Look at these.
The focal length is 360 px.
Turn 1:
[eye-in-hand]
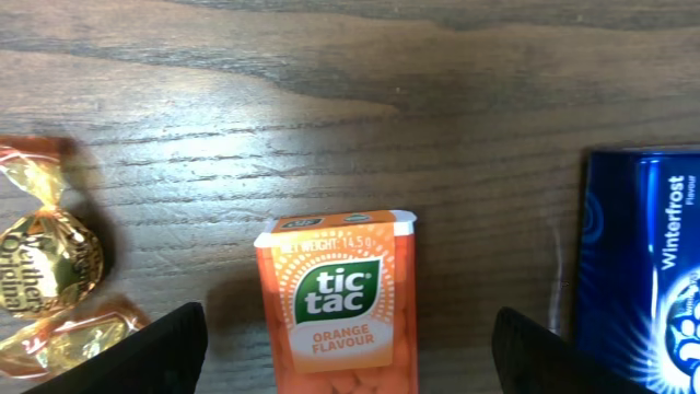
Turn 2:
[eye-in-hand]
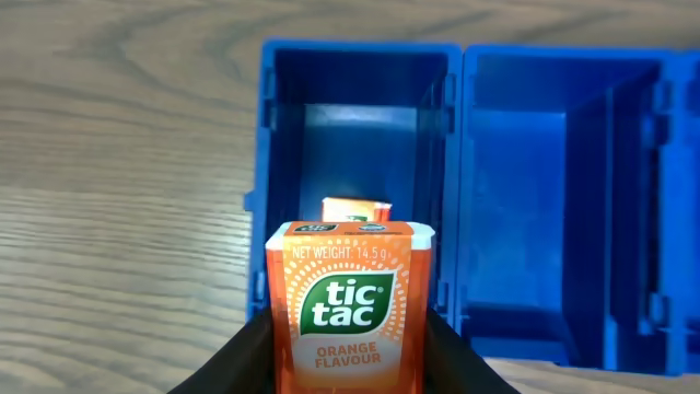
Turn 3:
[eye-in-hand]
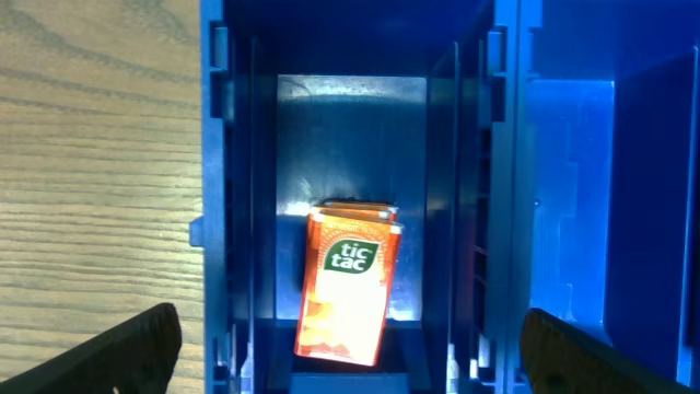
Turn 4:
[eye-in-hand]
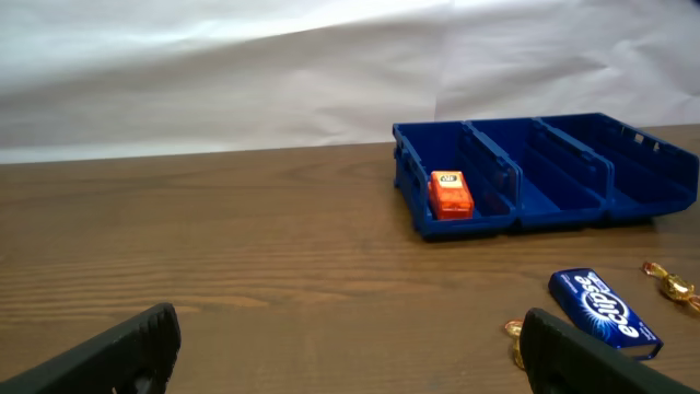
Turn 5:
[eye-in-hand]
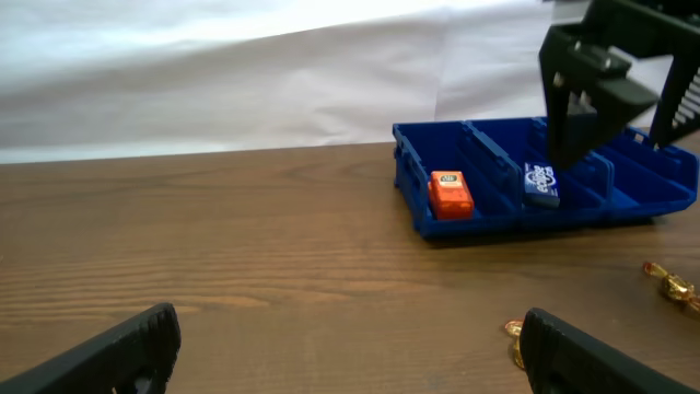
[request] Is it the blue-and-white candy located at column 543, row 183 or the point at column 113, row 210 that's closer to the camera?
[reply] The blue-and-white candy located at column 543, row 183.
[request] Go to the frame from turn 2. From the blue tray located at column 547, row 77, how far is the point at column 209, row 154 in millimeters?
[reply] 223 mm.
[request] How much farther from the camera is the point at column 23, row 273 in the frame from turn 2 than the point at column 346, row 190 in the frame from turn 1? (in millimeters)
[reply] 167 mm.
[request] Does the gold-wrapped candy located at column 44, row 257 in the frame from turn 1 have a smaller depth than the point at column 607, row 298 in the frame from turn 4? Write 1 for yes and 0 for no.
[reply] 1
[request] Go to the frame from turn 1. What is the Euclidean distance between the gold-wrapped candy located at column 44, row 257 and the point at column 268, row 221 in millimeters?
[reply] 54 mm.
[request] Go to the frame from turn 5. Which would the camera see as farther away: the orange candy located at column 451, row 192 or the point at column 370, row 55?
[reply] The point at column 370, row 55.
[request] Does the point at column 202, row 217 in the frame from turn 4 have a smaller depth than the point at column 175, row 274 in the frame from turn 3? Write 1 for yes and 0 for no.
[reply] 0
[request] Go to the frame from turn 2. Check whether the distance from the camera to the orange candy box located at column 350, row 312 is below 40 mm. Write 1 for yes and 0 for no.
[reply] 0
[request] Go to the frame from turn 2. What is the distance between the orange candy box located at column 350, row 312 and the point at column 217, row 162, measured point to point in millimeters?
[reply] 210 mm.
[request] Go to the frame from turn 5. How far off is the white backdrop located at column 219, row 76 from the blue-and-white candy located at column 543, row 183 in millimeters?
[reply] 477 mm.
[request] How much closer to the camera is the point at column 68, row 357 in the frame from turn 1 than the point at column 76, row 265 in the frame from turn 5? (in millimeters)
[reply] 287 mm.
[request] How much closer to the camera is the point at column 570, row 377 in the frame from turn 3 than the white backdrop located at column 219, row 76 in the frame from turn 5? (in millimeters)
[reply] 481 mm.
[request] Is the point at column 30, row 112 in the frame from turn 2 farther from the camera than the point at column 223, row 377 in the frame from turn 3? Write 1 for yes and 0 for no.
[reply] 1
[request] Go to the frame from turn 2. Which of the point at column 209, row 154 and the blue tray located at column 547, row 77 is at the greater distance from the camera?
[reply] The point at column 209, row 154.
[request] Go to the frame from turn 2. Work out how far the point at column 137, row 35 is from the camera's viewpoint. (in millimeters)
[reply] 270 mm.
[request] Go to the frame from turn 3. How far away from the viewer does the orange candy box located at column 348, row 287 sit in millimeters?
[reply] 145 mm.
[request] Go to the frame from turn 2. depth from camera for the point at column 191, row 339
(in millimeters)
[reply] 255 mm.
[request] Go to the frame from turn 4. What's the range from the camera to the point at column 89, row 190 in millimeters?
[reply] 516 mm.
